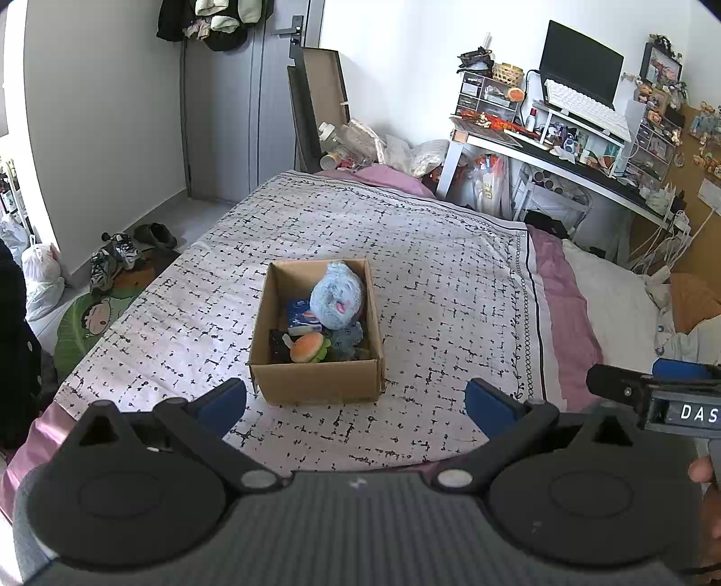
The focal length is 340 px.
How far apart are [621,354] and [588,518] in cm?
76.1

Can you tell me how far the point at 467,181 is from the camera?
1239 millimetres

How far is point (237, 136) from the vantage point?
1.480m

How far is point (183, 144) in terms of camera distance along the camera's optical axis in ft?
5.104

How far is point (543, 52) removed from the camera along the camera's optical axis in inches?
33.59

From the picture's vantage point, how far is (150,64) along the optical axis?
106.3 centimetres

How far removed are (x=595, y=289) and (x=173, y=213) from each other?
1.918m

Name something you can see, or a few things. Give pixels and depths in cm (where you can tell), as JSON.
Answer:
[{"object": "burger-shaped plush", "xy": [308, 347], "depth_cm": 45.1}, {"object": "light blue plush", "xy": [337, 295], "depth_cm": 47.8}, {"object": "blue packet", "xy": [299, 315], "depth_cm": 50.6}, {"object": "cluttered desk", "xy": [563, 149]}, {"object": "patterned bedspread", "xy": [428, 252], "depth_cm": 70.6}, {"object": "brown cardboard box", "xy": [315, 383], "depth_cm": 39.2}]

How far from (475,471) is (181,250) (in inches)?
63.11

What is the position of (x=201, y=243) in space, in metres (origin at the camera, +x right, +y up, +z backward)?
(-0.335, 0.124, -0.662)

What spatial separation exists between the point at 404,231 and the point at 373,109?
796 millimetres

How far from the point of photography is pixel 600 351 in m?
0.507

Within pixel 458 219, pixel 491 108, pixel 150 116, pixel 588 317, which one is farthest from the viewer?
pixel 150 116

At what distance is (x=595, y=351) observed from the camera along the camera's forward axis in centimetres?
51.0

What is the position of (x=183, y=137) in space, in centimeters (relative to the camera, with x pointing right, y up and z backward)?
(-96.7, 90.9, -153.1)

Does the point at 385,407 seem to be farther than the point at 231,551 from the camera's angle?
Yes

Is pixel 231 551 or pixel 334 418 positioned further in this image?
pixel 334 418

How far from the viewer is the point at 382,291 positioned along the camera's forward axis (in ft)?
1.982
